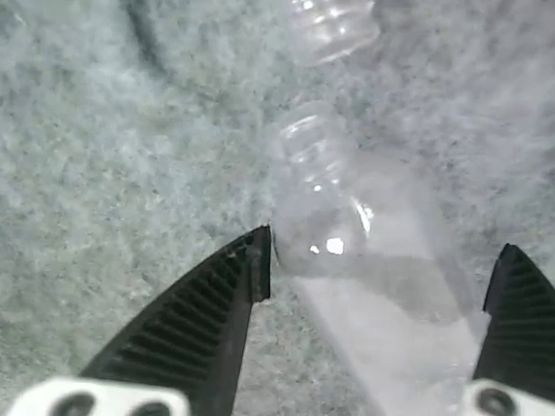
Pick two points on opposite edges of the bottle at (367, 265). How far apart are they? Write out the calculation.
Physical size ≈ 5.2 cm
Edges: (303, 303), (443, 222)
Size in the image = sqrt((443 - 303)^2 + (303 - 222)^2) = 162 px
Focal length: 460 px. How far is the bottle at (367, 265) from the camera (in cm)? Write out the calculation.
Depth = focal length * physical size / size in the image = 460 * 5.2 / 162 = 14.8 cm
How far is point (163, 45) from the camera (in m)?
0.12
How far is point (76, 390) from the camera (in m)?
0.07
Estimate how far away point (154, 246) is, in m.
0.15
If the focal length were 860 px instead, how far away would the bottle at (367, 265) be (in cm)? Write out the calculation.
Depth = focal length * physical size / size in the image = 860 * 5.2 / 162 = 27.6 cm
